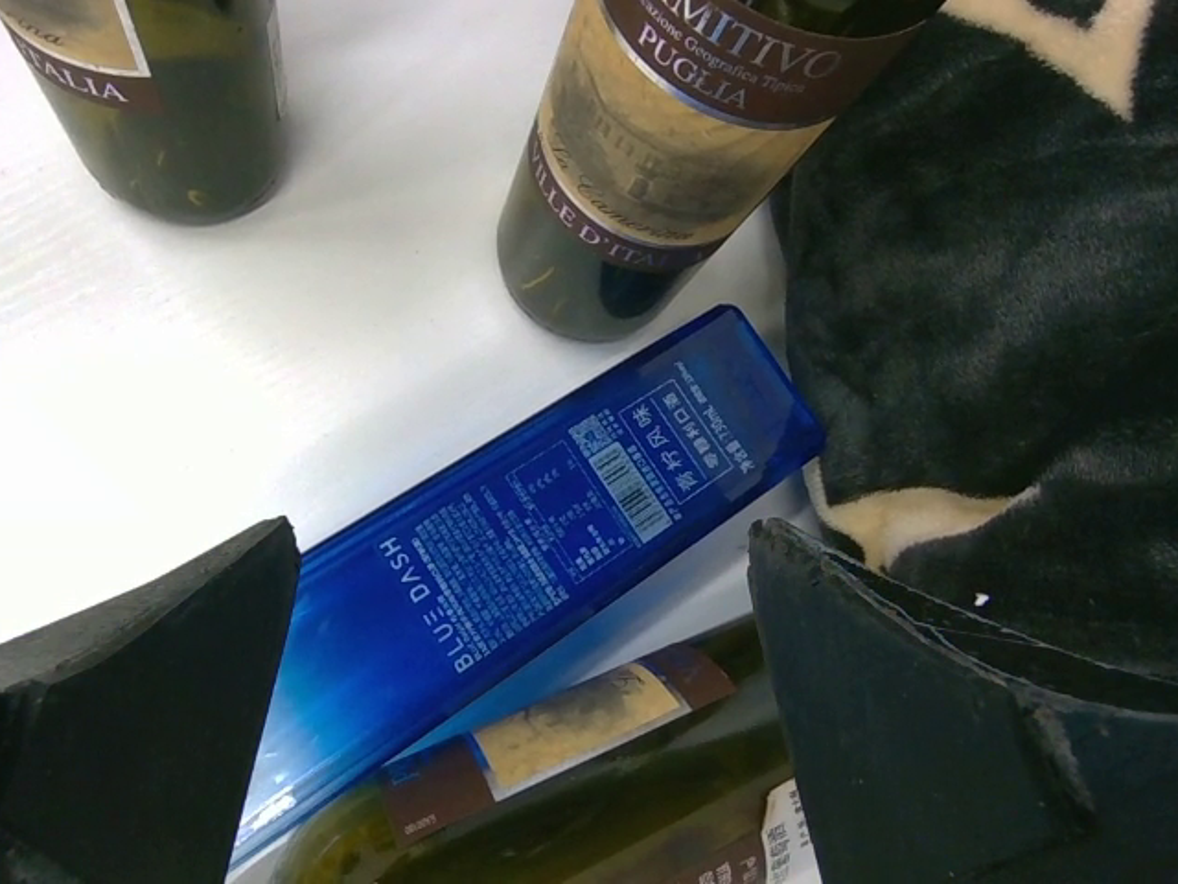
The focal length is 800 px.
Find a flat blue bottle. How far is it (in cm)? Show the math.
Position in the image: (525, 535)
Edge pixels: (425, 481), (539, 653)
Size in pixels = √((539 − 425)² + (653 − 481)²) = 206 px
Physical size ≈ 5.8 cm
Depth = focal length × physical size / size in pixels = 800 × 5.8 / 206 = 22.5 cm
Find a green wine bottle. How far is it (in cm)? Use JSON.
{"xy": [617, 774], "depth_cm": 20.9}
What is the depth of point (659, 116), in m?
0.18
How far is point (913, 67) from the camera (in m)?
0.24
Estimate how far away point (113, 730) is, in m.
0.08
